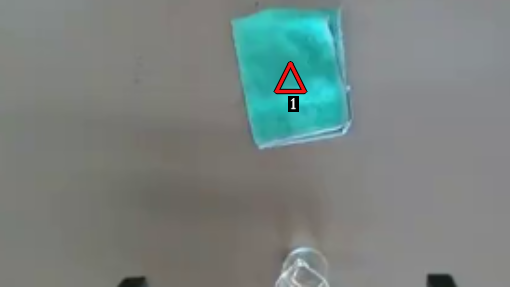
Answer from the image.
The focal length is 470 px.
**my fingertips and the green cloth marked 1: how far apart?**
The distance separating the green cloth marked 1 from the fingertips is 0.377 m.

